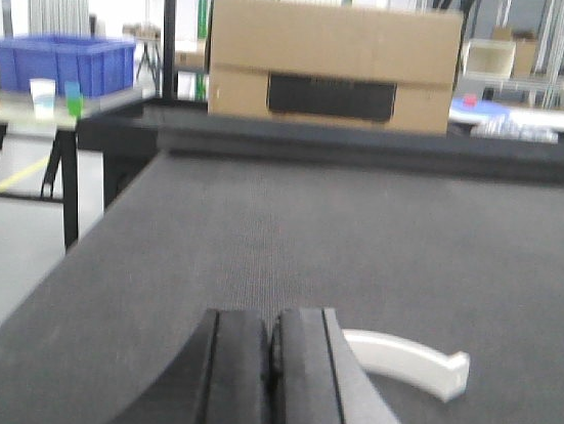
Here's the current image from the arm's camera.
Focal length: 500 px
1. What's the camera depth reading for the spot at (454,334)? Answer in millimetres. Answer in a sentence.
Along the camera's viewing axis, the spot at (454,334) is 449 millimetres out.
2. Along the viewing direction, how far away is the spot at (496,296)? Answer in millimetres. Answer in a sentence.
From the lens, the spot at (496,296) is about 524 millimetres away.
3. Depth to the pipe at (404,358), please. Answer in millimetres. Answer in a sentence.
The range from the camera to the pipe at (404,358) is 383 millimetres.
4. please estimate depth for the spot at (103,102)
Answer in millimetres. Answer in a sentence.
Along the camera's viewing axis, the spot at (103,102) is 1507 millimetres out.
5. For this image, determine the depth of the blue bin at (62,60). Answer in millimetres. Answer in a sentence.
The estimated depth of the blue bin at (62,60) from the camera is 1424 millimetres.
